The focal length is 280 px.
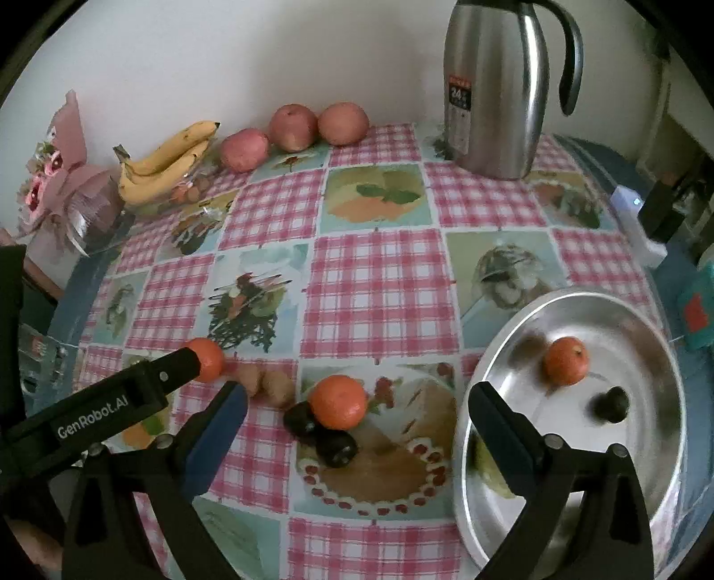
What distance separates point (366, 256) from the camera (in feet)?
0.797

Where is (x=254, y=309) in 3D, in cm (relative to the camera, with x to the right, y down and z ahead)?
(-9.2, 0.2, 23.7)

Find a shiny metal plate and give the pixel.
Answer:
[651,321]

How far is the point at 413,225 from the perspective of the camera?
0.250 m

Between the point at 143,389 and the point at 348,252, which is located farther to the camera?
the point at 348,252

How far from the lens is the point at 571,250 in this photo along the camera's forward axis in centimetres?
20.8

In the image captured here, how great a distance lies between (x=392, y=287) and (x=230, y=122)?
0.400 metres

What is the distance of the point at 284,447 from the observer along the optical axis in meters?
0.176

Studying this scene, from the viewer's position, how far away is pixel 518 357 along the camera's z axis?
16.8 centimetres

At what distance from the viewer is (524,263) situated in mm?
212

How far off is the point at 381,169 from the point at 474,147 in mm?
116

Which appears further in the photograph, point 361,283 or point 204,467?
point 361,283

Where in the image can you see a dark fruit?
(610, 403)

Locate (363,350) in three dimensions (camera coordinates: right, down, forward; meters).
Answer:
(0.006, 0.032, 0.202)

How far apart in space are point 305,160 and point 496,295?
305 millimetres

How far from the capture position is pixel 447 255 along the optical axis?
229 mm

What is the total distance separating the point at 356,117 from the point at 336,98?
0.070 meters

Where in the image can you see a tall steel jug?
[495, 89]

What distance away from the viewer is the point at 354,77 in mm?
301

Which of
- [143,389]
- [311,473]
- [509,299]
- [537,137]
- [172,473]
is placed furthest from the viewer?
[537,137]
